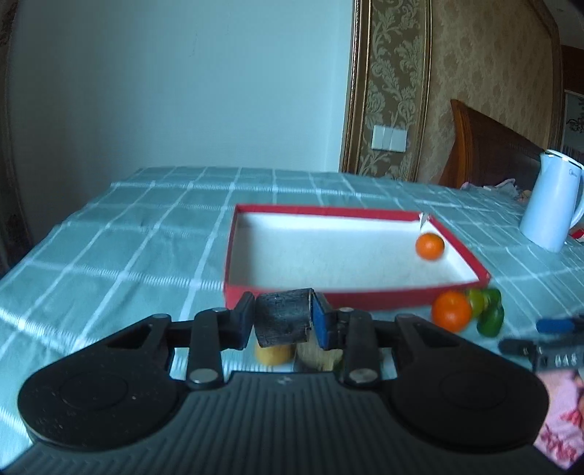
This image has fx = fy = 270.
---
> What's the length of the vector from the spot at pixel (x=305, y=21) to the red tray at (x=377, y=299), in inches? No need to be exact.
37
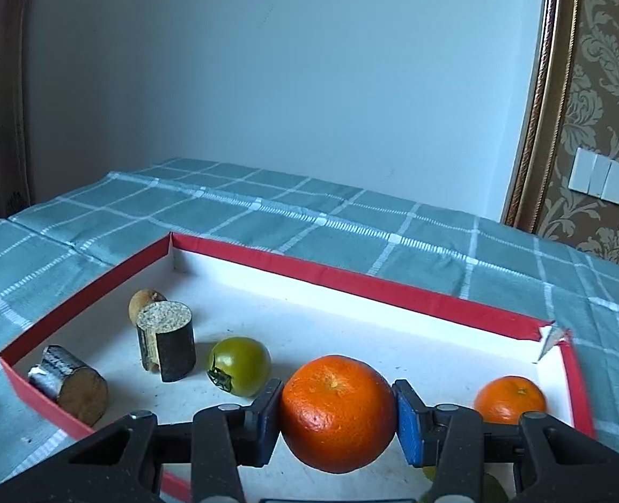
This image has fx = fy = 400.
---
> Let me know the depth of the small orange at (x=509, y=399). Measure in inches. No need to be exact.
7
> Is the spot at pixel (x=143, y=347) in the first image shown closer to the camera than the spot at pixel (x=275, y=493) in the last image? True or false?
true
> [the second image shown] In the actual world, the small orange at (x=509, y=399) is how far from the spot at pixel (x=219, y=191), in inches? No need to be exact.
18
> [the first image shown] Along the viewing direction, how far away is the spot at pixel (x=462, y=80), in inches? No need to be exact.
40
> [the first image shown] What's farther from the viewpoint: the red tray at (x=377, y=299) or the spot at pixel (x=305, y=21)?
spot at pixel (x=305, y=21)
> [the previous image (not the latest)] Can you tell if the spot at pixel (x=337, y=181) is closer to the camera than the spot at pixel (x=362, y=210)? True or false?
false
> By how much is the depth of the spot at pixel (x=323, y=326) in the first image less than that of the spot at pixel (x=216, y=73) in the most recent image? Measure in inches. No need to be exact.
28
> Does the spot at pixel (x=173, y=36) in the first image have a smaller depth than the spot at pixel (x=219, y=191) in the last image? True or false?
false
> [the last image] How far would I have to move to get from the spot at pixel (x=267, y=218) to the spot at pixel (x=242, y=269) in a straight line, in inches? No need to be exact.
7
